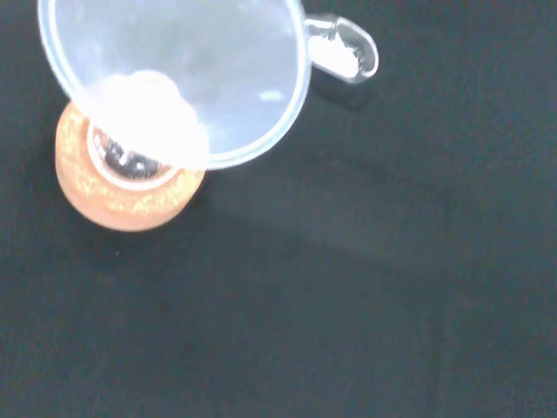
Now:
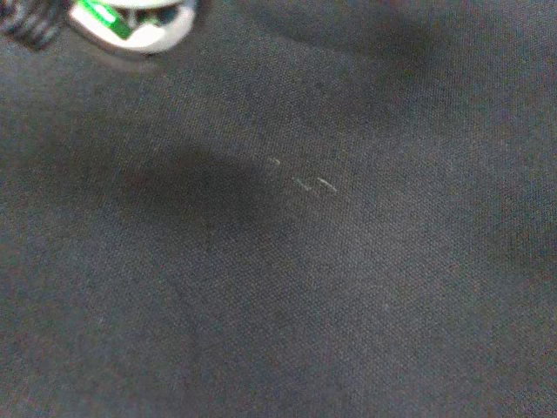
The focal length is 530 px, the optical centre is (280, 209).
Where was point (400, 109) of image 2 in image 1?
[366, 135]
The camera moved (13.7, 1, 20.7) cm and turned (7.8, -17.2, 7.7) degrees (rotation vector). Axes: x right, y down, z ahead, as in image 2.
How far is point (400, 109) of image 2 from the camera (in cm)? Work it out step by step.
Same point in image 1: (366, 135)
Lens distortion: small
Corrected for the turn = (366, 135) rotated by (-7.8, 17.2, -7.7) degrees = (534, 181)
Disparity in x = 534 - 400 = 134 px
Pixels from centre = 534 - 280 = 254 px
Depth = (focal length · move right - pixels from centre · move ahead) / disparity = (530 · 13.7 - 254 · 20.7) / 134 = (7261 - 5257.8) / 134 = 2003.2 / 134 = 14.9 cm
